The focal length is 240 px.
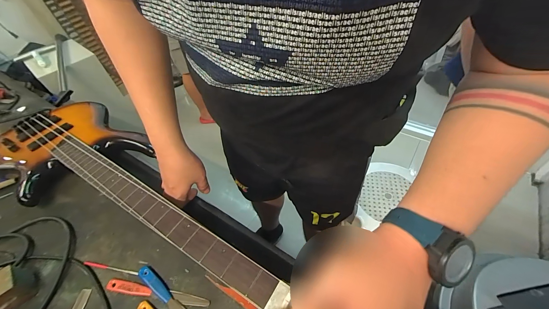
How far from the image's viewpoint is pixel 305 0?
0.164m

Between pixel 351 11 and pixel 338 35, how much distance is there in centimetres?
1.8

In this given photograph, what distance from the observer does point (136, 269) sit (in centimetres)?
43.1

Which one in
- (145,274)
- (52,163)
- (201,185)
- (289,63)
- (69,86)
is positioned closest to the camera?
(289,63)

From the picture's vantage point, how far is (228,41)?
0.688 ft

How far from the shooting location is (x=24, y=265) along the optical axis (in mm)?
449

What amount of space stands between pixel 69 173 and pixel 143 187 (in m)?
0.282

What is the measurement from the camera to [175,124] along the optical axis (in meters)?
0.419

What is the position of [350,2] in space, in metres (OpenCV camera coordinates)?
(0.048, -0.096, 0.150)

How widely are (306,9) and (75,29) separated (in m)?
2.378

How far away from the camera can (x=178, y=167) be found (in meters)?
0.438

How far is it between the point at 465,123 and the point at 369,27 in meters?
0.163

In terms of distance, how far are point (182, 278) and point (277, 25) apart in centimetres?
42.6

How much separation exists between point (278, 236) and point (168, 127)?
921mm

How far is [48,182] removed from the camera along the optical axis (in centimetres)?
55.7

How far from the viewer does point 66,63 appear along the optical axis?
47.12 inches

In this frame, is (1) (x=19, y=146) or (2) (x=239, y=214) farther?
(2) (x=239, y=214)

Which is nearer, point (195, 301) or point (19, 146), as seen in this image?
point (195, 301)

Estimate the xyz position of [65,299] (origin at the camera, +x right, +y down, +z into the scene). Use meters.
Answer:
(-0.360, 0.250, 0.407)

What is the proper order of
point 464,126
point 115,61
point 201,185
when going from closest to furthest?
point 464,126, point 115,61, point 201,185

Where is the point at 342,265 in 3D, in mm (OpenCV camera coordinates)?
(61, 100, 211)

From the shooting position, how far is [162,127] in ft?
1.315

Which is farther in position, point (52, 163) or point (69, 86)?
point (69, 86)
